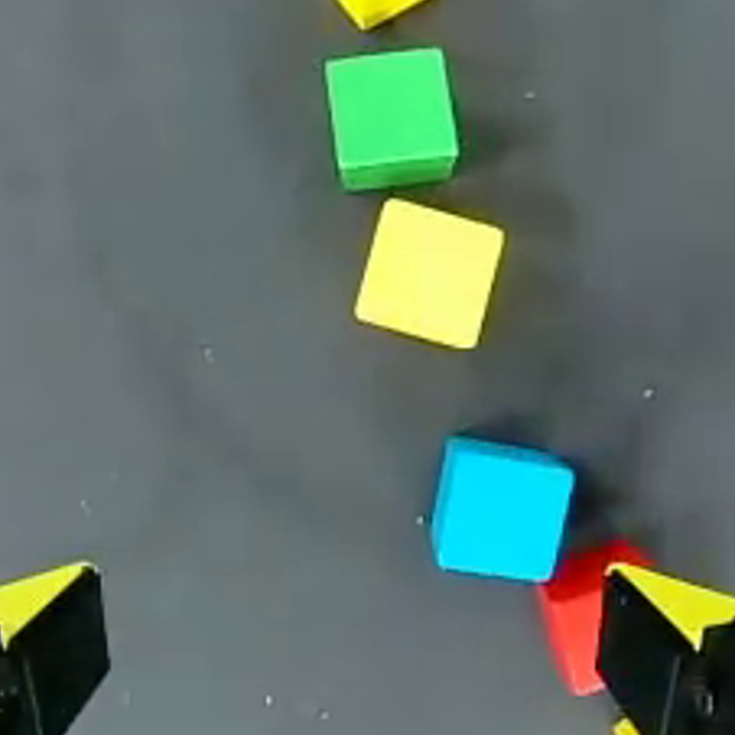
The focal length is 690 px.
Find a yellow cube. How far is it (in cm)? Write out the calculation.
Pixel: (430, 274)
Opposite edges: (368, 257), (490, 292)
Span in pixels = √((490 − 368)² + (292 − 257)²) = 127 px
Physical span ≈ 3.0 cm
Depth = focal length × physical span ÷ span in pixels = 690 × 3.0 ÷ 127 = 16.3 cm
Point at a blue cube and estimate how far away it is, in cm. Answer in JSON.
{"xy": [502, 502], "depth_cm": 16.3}
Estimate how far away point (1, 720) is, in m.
0.067
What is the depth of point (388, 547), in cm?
19.2
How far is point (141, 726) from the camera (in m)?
0.195
